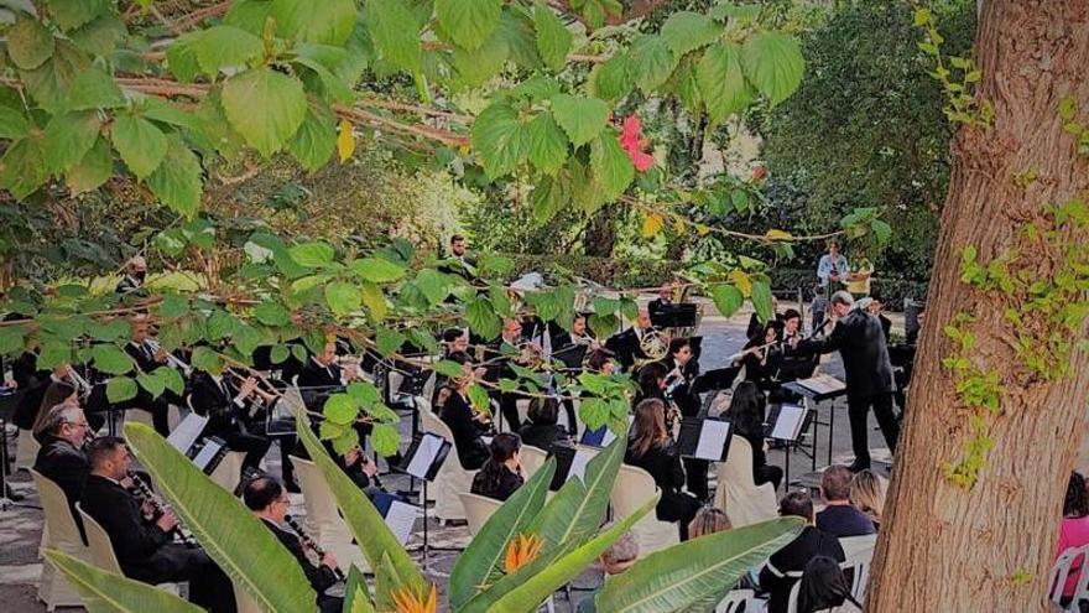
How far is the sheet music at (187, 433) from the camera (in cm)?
798.4
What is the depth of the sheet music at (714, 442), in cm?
823.4
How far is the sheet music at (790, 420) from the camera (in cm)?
918.8
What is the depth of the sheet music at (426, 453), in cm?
796.1
